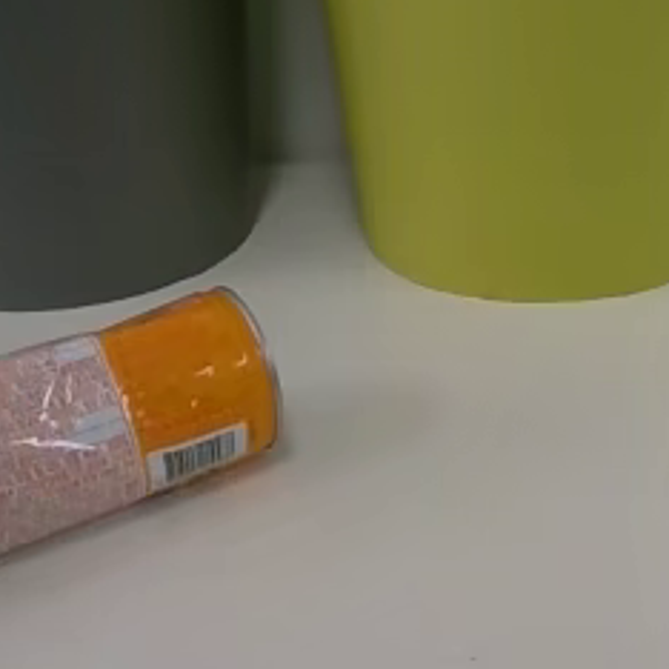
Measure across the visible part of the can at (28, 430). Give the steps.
Actual size ≈ 5.0 cm
Endpoints: (4, 355), (60, 529)
Size in pixels = √((60 - 4)² + (529 - 355)²) = 183 px
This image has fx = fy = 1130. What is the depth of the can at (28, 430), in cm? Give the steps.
Depth = focal length × actual size / size in pixels = 1130 × 5.0 / 183 = 30.9 cm
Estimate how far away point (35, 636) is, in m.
0.294
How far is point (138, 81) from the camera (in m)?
0.418
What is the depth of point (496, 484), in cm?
33.6
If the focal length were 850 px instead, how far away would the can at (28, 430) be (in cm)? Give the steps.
Depth = focal length × actual size / size in pixels = 850 × 5.0 / 183 = 23.2 cm
